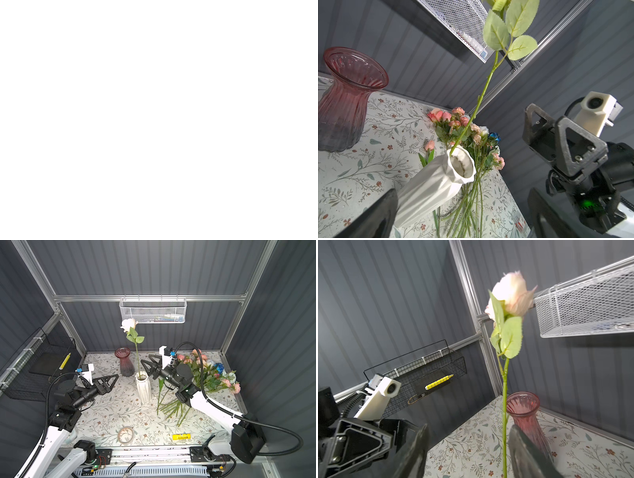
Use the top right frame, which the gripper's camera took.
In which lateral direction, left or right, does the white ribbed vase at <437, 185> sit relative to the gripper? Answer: Hmm, left.
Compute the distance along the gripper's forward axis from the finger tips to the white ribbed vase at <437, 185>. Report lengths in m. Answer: The white ribbed vase at <437, 185> is 0.10 meters ahead.
